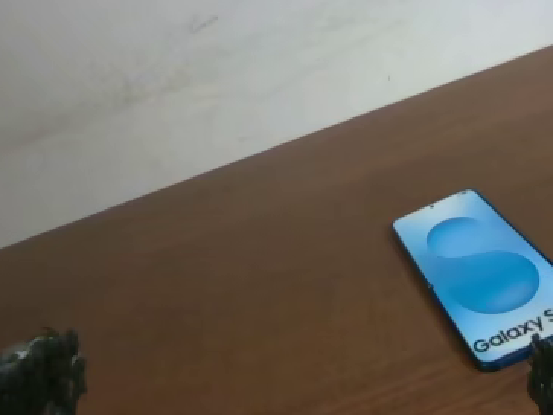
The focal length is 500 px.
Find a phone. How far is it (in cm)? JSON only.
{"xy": [509, 299], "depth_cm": 30.0}
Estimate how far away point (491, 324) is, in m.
0.290
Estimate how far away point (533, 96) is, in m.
0.522
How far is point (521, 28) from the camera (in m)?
0.603
